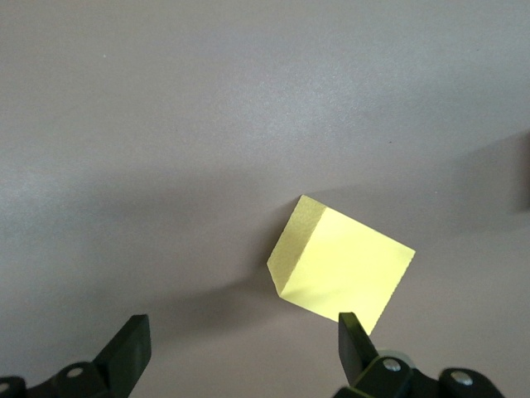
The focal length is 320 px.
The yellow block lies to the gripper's right.
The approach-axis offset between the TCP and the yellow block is 1.0 inches.
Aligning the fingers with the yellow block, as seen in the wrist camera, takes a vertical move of 0.7 inches up.
